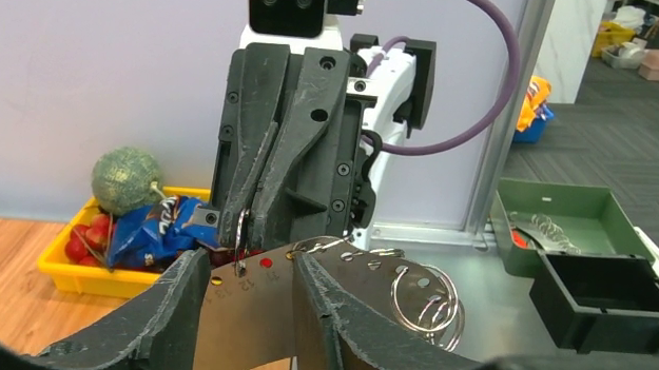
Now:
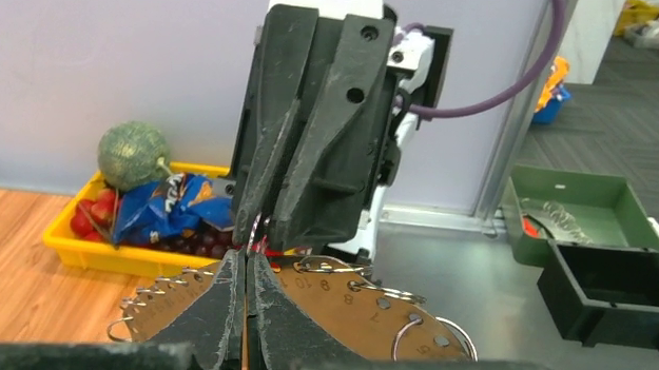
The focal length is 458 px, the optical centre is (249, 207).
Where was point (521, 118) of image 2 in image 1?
[503, 135]
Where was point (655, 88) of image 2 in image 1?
[635, 105]
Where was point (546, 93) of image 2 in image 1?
[530, 112]
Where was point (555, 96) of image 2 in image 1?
[539, 115]
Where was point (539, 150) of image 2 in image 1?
[527, 168]
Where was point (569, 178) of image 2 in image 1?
[555, 190]
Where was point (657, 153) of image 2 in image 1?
[641, 168]
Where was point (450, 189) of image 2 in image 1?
[441, 205]
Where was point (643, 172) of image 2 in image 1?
[630, 186]
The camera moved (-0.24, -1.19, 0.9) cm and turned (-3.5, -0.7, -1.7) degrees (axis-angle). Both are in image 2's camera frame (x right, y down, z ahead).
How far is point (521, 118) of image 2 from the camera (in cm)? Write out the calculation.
Same point in image 1: (503, 135)
Lens distortion: small
Corrected for the turn = (503, 135) rotated by (3.5, 0.7, 1.7) degrees = (516, 113)
Parallax in x = 516 - 521 = -5 px, too small to triangulate
Estimated depth: about 68.4 cm
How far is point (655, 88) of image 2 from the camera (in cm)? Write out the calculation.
Same point in image 1: (635, 105)
Lens distortion: small
Corrected for the turn = (635, 105) rotated by (3.5, 0.7, 1.7) degrees = (654, 86)
Parallax in y = 86 - 88 = -2 px, too small to triangulate
Estimated depth: about 322.6 cm
